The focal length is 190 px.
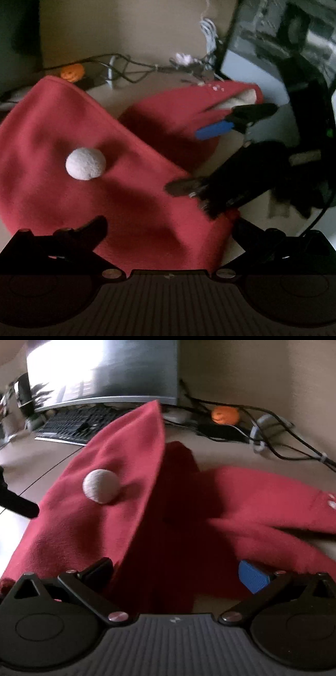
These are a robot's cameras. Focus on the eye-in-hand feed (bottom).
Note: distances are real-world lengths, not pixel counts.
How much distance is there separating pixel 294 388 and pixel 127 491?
0.363 meters

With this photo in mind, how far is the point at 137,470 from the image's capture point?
0.719 feet

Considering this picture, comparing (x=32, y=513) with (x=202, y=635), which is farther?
(x=32, y=513)

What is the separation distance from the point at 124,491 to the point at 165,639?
0.570ft

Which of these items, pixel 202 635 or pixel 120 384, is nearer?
pixel 202 635

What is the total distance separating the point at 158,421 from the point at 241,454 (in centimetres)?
18.6

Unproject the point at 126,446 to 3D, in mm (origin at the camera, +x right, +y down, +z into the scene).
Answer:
(-55, -81, 241)

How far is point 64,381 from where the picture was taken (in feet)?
1.367

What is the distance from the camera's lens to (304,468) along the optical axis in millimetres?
293

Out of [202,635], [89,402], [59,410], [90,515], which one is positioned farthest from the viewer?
[59,410]

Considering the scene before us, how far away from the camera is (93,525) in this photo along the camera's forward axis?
0.188m

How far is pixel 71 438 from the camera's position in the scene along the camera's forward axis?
443 millimetres

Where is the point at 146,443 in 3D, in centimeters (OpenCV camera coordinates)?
(-2.8, -8.2, 23.3)

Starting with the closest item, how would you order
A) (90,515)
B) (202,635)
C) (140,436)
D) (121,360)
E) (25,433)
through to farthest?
(202,635) < (90,515) < (140,436) < (121,360) < (25,433)

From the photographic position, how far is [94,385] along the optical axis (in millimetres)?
386

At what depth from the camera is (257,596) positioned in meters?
0.067

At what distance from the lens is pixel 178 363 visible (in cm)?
26.6

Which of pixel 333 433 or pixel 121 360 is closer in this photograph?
pixel 333 433

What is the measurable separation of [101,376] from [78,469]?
278 mm

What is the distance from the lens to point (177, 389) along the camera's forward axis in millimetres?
301

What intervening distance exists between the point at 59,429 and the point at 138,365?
33.5 centimetres

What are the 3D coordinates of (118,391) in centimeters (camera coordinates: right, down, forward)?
(-11.7, -26.7, 37.0)

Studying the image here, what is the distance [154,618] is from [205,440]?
39.0 centimetres
